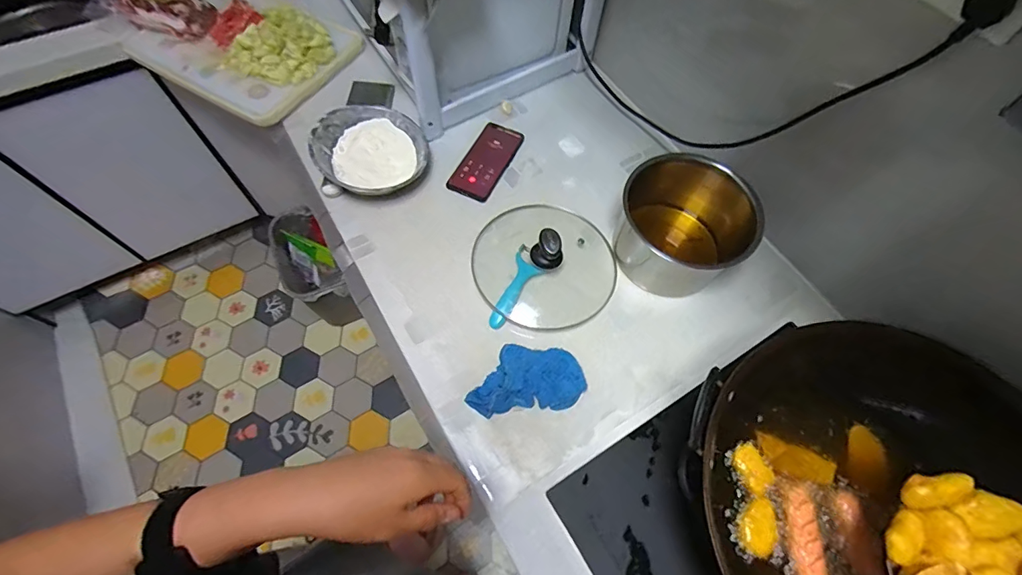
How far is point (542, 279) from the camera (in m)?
0.653
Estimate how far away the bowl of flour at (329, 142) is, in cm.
76.9
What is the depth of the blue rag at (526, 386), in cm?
62.7
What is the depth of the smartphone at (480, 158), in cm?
80.3
